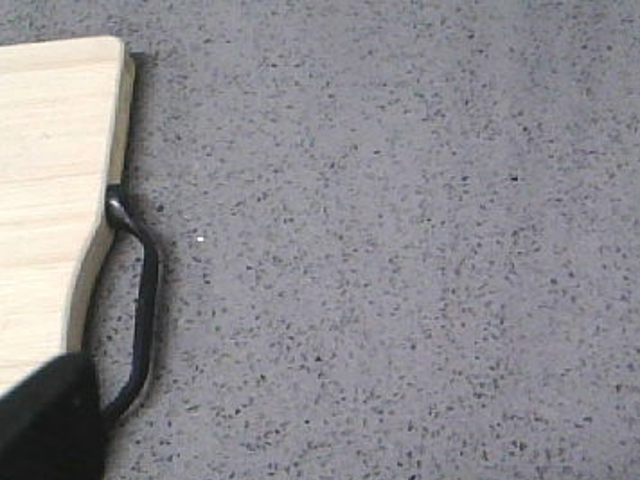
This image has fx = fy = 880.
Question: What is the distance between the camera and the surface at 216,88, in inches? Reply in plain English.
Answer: In camera coordinates, the surface at 216,88 has a depth of 16.1 inches.

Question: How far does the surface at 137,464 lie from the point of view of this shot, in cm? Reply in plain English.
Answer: The surface at 137,464 has a depth from the camera of 32.4 centimetres.

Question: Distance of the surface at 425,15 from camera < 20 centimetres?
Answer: Nope

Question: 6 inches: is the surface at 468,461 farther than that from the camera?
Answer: Yep

